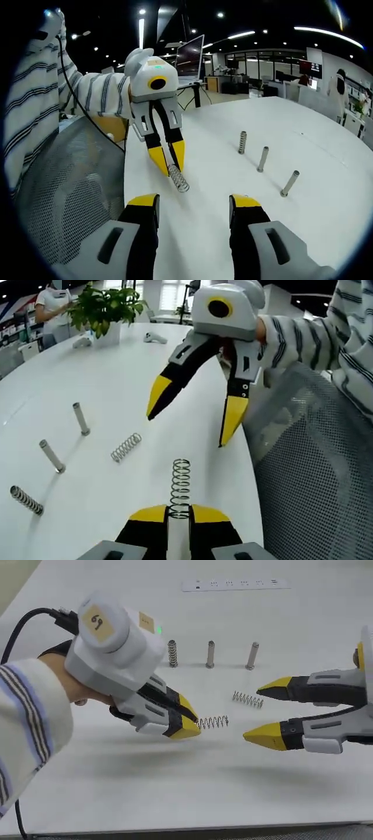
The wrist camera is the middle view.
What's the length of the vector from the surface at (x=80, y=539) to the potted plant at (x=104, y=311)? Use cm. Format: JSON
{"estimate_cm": 76.6}
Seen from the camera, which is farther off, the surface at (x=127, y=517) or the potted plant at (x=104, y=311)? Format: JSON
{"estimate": "potted plant at (x=104, y=311)"}
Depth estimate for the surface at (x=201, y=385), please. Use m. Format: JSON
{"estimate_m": 0.403}
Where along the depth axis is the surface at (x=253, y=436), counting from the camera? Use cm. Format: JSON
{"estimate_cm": 29.2}
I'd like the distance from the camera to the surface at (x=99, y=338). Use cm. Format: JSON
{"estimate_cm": 59.5}
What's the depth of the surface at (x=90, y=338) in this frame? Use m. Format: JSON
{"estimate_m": 0.729}
